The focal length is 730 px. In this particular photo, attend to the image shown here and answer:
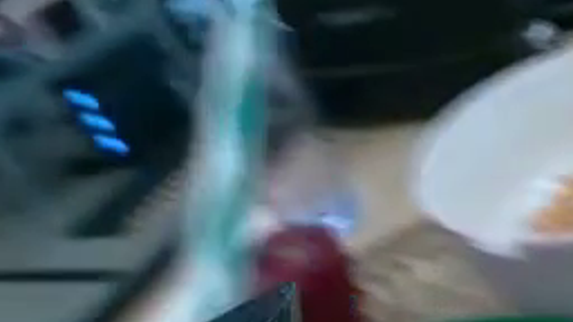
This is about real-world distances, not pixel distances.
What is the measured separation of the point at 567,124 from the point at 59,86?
3543 millimetres

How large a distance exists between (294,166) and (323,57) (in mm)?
173

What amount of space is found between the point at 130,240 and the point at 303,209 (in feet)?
7.987

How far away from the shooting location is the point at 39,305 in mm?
2770

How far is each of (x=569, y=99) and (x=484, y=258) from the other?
15.3cm

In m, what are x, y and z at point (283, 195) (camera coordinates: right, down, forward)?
(0.000, 0.025, 0.533)

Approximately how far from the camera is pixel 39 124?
377.7 centimetres

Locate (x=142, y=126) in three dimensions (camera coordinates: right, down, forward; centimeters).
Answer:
(-69.3, -16.8, 382.4)

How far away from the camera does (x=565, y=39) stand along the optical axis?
64.7 cm

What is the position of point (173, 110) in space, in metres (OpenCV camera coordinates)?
(-0.551, -0.252, 3.885)

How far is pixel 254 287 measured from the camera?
0.376 m

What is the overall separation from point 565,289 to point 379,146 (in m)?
0.370

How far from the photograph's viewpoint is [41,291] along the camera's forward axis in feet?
9.384

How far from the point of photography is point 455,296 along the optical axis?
1.343 feet

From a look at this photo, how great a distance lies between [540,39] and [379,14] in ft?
0.449

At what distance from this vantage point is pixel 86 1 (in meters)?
4.073

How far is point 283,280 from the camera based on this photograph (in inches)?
14.56

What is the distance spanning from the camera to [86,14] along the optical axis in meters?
4.082
